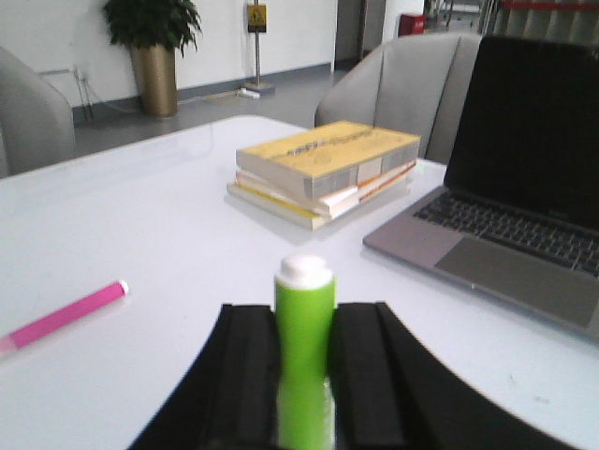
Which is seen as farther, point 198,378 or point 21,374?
point 21,374

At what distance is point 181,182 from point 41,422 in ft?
1.287

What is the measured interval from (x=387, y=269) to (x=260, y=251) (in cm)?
13.6

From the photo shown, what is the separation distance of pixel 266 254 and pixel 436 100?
2.278 ft

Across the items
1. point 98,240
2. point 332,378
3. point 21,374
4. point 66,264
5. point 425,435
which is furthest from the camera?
point 98,240

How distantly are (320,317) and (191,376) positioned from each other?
3.3 centimetres

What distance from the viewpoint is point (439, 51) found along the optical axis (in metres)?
1.002

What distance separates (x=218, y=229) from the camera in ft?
1.765

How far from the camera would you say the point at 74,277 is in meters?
0.448

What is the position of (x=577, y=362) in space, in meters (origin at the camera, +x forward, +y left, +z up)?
(0.367, -0.222, -0.117)

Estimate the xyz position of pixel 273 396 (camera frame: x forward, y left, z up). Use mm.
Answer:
(85, 4, -33)

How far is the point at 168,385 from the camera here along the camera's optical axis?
336 mm

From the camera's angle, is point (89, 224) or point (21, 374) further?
point (89, 224)

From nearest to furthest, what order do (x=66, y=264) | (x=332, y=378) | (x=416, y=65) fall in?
1. (x=332, y=378)
2. (x=66, y=264)
3. (x=416, y=65)

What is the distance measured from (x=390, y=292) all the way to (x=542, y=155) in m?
0.278

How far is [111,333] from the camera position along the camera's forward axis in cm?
38.3

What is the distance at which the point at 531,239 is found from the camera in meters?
0.514

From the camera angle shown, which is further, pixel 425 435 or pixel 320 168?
pixel 320 168

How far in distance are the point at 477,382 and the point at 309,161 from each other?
0.306 m

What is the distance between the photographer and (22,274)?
1.484 feet

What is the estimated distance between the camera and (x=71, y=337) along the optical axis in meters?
0.377

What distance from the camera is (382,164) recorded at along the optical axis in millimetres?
592

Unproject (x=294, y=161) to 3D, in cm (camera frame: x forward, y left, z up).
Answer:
(55.7, 0.2, 6.4)
